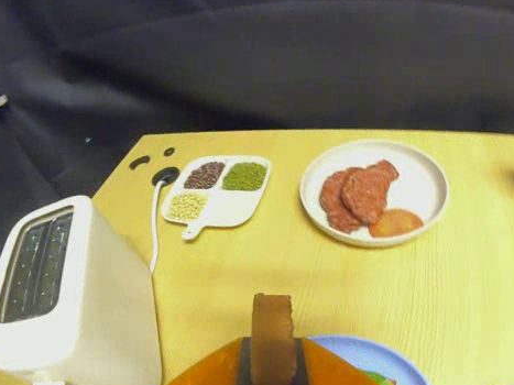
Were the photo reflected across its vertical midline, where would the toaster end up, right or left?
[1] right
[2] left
1
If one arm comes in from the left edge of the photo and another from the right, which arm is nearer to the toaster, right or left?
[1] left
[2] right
1
